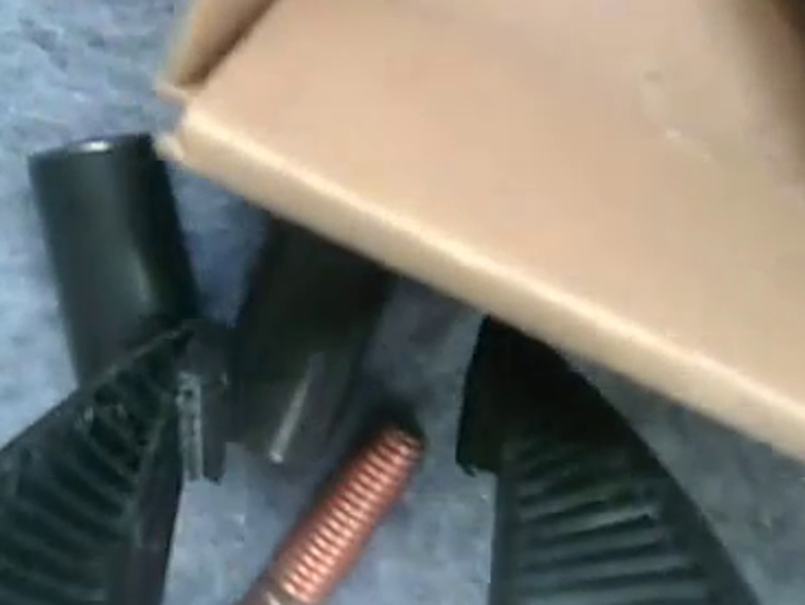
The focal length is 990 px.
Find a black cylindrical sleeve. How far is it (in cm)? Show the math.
Position in the image: (302, 331)
Opposite edges: (234, 325), (362, 372)
Size in pixels = sqrt((362 - 234)**2 + (372 - 325)**2) = 136 px
True size ~ 1.8 cm
Depth = focal length * true size / size in pixels = 990 * 1.8 / 136 = 13.1 cm
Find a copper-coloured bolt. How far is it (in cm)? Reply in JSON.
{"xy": [320, 529], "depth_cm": 13.6}
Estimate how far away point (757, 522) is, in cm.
13.6
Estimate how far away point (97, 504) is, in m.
0.091
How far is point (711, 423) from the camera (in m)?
0.135
